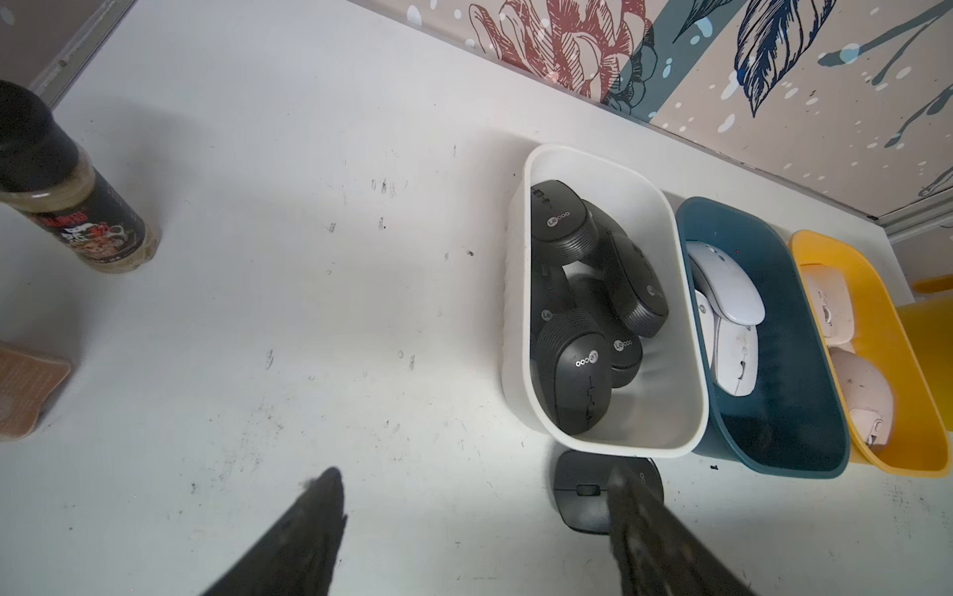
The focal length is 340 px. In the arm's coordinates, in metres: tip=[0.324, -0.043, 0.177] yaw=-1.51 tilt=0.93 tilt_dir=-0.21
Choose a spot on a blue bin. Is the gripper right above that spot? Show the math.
Blue bin: pixel (779, 429)
Spot straight below the gripper: (396, 462)
Gap right in the image ≈ 0.381 m
Gap up in the image ≈ 0.024 m
Image right, in the arm's axes = (cos(yaw), sin(yaw)) = (cos(-1.51), sin(-1.51)) = (0.061, -0.998)
Image up, in the arm's axes = (-sin(yaw), cos(yaw)) = (0.998, 0.061)
Move = gap right × image right + gap up × image up = 0.381 × (0.061, -0.998) + 0.024 × (0.998, 0.061) = (0.047, -0.379) m
Goal = tip + move = (0.324, -0.043) + (0.047, -0.379) = (0.371, -0.422) m
Length of the move = √(0.047² + (-0.379)²) = 0.382 m
Lined up (within 0.02 m)? 0.382 ≥ 0.02, so no
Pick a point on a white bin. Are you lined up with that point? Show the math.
White bin: pixel (653, 423)
Spot straight below the gripper: (396, 462)
Gap right in the image ≈ 0.208 m
Gap up in the image ≈ 0.026 m
Image right, in the arm's axes = (cos(yaw), sin(yaw)) = (cos(-1.51), sin(-1.51)) = (0.061, -0.998)
Image up, in the arm's axes = (-sin(yaw), cos(yaw)) = (0.998, 0.061)
Move = gap right × image right + gap up × image up = 0.208 × (0.061, -0.998) + 0.026 × (0.998, 0.061) = (0.039, -0.206) m
Goal = tip + move = (0.324, -0.043) + (0.039, -0.206) = (0.363, -0.249) m
Length of the move = √(0.039² + (-0.206)²) = 0.210 m
Lined up (within 0.02 m)? 0.210 ≥ 0.02, so no
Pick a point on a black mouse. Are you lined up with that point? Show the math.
Black mouse: pixel (574, 367)
Spot straight below the gripper: (396, 462)
Gap right in the image ≈ 0.116 m
Gap up in the image ≈ 0.059 m
Image right, in the arm's axes = (cos(yaw), sin(yaw)) = (cos(-1.51), sin(-1.51)) = (0.061, -0.998)
Image up, in the arm's axes = (-sin(yaw), cos(yaw)) = (0.998, 0.061)
Move = gap right × image right + gap up × image up = 0.116 × (0.061, -0.998) + 0.059 × (0.998, 0.061) = (0.066, -0.112) m
Goal = tip + move = (0.324, -0.043) + (0.066, -0.112) = (0.390, -0.155) m
Length of the move = √(0.066² + (-0.112)²) = 0.130 m
Lined up (within 0.02 m)? 0.130 ≥ 0.02, so no
